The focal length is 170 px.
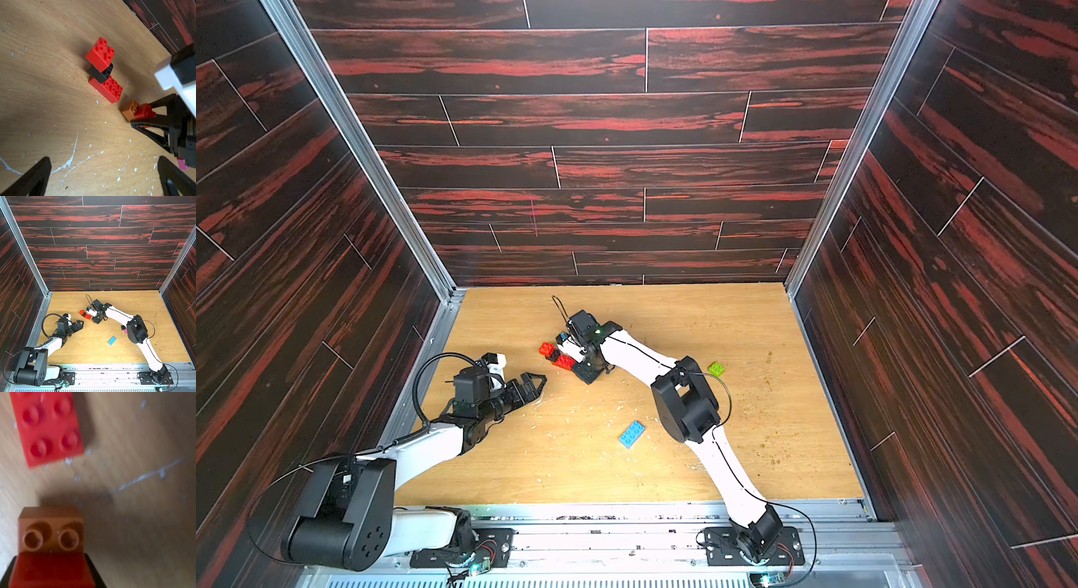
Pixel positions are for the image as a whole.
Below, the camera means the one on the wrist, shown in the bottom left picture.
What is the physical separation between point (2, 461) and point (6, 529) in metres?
0.042

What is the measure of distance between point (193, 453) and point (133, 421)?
43 mm

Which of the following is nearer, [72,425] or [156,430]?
[72,425]

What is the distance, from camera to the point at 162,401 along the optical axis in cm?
11.7

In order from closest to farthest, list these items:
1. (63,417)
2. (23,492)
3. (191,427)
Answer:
1. (63,417)
2. (23,492)
3. (191,427)

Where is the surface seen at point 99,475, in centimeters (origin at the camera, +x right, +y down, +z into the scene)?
(0.0, -0.9, 11.3)

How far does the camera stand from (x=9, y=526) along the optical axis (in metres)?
0.101

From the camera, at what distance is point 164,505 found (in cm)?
13.0

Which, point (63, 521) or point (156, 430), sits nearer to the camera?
point (63, 521)

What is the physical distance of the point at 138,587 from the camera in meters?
0.135

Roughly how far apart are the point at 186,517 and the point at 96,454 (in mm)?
71

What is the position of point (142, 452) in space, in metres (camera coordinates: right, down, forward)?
(0.027, -0.023, 0.119)

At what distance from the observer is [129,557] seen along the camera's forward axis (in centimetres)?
12.9

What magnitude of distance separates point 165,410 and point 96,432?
4.5 centimetres

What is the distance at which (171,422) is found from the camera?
12.1 centimetres

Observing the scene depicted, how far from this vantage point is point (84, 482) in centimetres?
11.1

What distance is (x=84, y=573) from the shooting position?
76 mm
